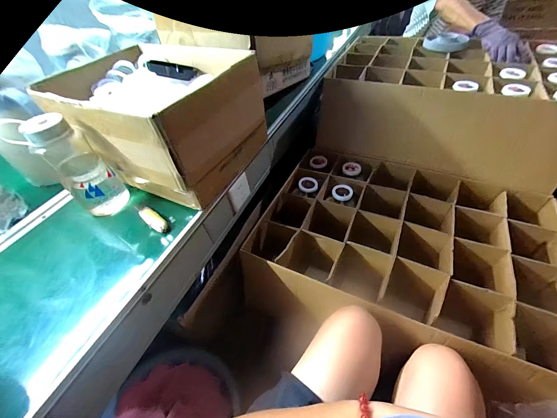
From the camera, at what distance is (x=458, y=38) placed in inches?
33.52

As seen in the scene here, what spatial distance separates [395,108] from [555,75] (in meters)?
0.406

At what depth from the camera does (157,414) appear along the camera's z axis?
0.610m

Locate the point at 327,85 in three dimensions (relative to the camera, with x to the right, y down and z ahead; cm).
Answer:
(14.6, -36.8, 75.3)

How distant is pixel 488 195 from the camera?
68.3cm

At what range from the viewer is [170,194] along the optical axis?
0.505 meters

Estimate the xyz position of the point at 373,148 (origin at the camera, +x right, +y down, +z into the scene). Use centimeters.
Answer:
(29.3, -18.8, 77.8)

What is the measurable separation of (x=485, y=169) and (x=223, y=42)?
75.2cm

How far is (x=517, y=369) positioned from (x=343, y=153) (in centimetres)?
60.9

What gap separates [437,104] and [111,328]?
34.31 inches

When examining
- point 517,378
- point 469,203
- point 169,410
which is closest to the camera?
point 517,378

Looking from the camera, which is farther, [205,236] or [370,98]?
[370,98]

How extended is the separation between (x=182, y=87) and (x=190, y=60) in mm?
79

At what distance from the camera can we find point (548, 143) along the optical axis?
59.5 centimetres

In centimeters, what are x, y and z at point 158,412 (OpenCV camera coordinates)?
(-29.0, 49.4, 61.2)

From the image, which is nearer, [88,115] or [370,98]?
[88,115]

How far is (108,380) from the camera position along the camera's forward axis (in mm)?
417

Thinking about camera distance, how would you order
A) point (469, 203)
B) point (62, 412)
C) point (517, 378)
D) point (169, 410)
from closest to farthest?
point (62, 412)
point (517, 378)
point (169, 410)
point (469, 203)

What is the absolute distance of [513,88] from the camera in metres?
0.639

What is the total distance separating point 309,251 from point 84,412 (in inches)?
21.61

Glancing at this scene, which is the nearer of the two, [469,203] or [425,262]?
[425,262]

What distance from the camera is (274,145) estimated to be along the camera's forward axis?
80.0 centimetres

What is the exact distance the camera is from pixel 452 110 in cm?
67.4
